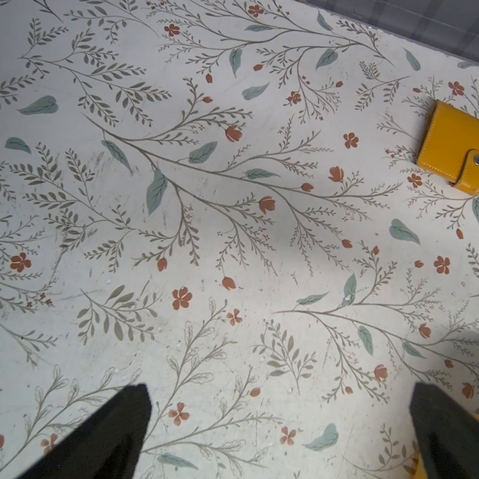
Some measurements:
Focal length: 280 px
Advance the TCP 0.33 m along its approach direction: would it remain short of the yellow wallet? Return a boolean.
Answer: False
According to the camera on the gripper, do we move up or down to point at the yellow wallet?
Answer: Up
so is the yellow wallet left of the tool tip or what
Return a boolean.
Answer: False
